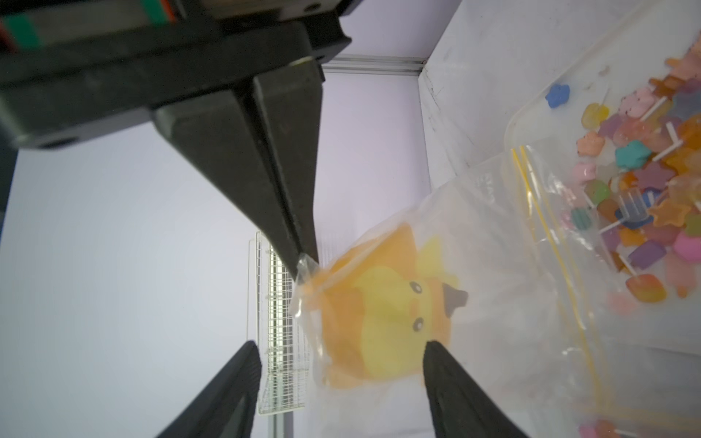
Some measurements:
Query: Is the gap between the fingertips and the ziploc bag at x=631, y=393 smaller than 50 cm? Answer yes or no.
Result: yes
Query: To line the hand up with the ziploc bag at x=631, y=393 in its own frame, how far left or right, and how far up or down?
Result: 27.7 cm right, then 16.3 cm down
